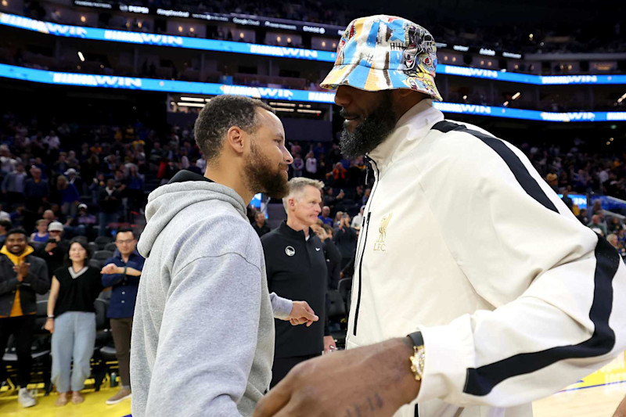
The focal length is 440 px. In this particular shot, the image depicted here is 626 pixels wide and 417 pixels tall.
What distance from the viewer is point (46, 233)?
757cm

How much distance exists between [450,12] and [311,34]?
1401 centimetres

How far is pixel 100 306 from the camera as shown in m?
5.93

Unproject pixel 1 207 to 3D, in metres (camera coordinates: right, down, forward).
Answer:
(-6.49, -0.02, 9.15)

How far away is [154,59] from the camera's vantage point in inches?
936

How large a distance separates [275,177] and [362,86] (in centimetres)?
74

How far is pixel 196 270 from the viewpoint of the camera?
1.16 meters

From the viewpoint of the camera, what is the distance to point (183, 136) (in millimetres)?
19453

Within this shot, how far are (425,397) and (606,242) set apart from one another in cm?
48

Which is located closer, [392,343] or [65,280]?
[392,343]

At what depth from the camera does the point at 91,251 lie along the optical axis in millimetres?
5668

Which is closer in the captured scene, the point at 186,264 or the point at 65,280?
the point at 186,264

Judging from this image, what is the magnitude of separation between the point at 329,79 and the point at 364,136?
20 cm

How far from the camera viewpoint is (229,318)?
1117 millimetres

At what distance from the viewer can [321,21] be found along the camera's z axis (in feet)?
94.9

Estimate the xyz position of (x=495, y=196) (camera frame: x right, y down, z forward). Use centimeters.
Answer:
(37, -2, 88)

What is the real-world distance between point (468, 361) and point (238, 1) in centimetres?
3172

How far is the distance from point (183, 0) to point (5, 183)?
2060 cm

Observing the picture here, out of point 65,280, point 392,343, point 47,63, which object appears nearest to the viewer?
point 392,343

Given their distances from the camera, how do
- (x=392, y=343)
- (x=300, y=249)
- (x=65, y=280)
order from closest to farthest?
(x=392, y=343)
(x=300, y=249)
(x=65, y=280)

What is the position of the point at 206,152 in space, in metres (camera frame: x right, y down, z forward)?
(-0.43, -0.23, 1.77)

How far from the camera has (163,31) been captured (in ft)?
80.0

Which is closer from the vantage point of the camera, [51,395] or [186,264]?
[186,264]
